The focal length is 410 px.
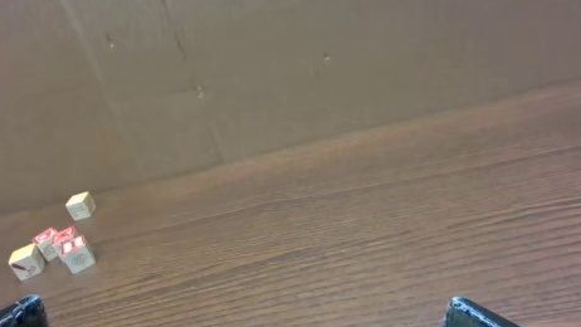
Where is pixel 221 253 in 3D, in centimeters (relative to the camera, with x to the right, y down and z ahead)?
(-7.5, 9.7, 43.4)

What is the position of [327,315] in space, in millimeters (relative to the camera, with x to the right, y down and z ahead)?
(28, 120, 326)

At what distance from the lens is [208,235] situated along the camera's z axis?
18.54 inches

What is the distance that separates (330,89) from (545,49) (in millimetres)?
277

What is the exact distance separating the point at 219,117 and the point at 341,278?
1.127 feet

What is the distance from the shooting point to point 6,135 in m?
0.65

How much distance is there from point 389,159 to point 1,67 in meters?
0.59

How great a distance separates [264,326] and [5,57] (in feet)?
1.87

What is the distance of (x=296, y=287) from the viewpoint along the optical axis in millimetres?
363

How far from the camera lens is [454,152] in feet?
1.63

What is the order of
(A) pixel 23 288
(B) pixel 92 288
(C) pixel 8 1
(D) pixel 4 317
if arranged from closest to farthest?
(D) pixel 4 317, (B) pixel 92 288, (A) pixel 23 288, (C) pixel 8 1

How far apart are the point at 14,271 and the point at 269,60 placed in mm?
436

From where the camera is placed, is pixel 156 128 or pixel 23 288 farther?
pixel 156 128

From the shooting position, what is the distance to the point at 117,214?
1.907 ft

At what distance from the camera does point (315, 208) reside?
46.7 cm

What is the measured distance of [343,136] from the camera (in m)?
0.62

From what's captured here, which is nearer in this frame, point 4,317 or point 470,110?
point 4,317

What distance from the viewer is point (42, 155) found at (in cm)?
66.0

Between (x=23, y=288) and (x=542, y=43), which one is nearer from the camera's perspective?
(x=23, y=288)

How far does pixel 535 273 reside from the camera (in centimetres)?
31.6

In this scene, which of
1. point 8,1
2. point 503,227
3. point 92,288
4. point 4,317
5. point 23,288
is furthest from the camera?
point 8,1

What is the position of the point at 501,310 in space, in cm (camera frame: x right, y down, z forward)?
(14.4, 10.1, 29.6)

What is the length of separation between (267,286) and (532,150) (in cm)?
31.6
